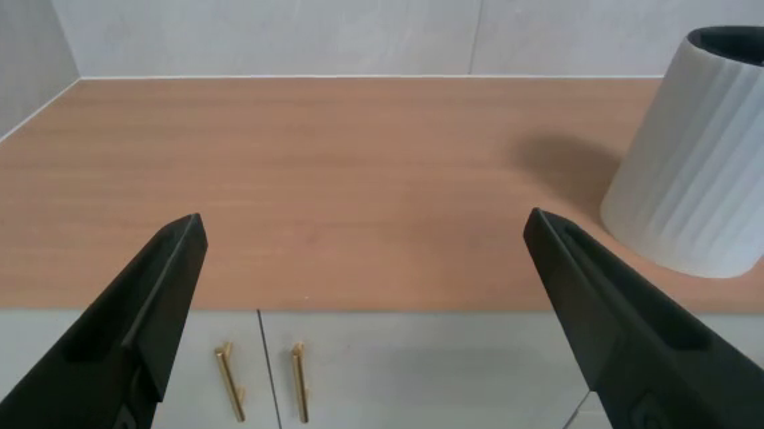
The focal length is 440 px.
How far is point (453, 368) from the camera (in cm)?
49.0
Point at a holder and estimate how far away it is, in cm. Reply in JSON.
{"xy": [697, 154], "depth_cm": 37.7}
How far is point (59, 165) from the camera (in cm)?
62.6
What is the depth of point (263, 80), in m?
0.865
